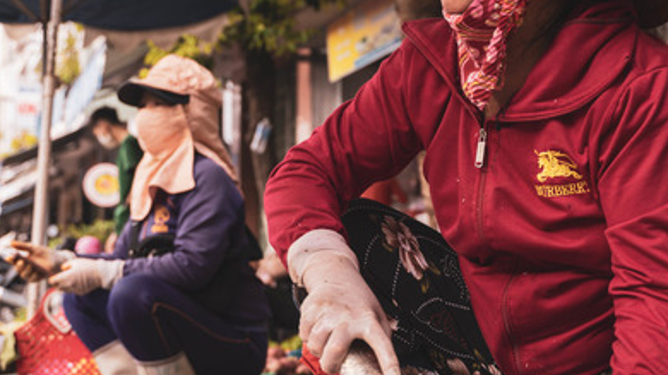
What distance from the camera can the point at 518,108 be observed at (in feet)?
6.26

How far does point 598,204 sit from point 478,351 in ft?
1.42

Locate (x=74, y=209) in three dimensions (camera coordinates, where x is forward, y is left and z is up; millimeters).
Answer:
(25400, 6050, -520)

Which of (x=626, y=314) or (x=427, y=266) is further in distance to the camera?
(x=427, y=266)

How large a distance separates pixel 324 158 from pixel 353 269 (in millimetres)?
381

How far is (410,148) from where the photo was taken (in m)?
2.22

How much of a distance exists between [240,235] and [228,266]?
130mm

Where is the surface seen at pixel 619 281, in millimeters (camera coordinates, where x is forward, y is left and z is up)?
(1575, -439, -146)

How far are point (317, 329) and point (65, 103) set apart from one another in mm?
17044

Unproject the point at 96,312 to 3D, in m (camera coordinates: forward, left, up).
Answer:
(4.44, 0.97, -0.51)

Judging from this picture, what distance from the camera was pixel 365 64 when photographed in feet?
33.6

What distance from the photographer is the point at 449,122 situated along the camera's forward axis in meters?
2.07

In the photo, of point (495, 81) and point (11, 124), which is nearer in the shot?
point (495, 81)

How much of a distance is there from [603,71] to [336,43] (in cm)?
960

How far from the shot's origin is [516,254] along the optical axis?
1954 mm

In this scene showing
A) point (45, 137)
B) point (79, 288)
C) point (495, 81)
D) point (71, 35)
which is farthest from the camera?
point (71, 35)

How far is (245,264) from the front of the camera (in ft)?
13.9

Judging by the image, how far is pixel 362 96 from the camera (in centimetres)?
220

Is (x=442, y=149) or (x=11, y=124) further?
(x=11, y=124)

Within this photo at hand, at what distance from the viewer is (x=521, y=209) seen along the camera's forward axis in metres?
1.91

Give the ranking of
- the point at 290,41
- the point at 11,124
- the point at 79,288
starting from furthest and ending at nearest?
the point at 11,124 → the point at 290,41 → the point at 79,288

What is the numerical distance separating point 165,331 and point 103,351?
0.57m

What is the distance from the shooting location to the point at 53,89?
21.0 feet
